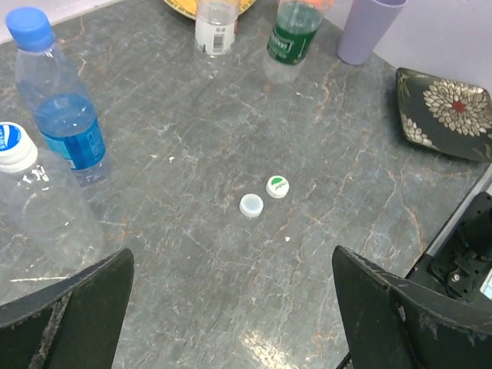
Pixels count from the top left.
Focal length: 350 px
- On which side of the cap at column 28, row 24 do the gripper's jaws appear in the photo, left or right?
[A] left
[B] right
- [B] right
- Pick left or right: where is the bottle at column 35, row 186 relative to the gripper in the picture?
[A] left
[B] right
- [A] left
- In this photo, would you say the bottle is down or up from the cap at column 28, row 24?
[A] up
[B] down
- [B] down
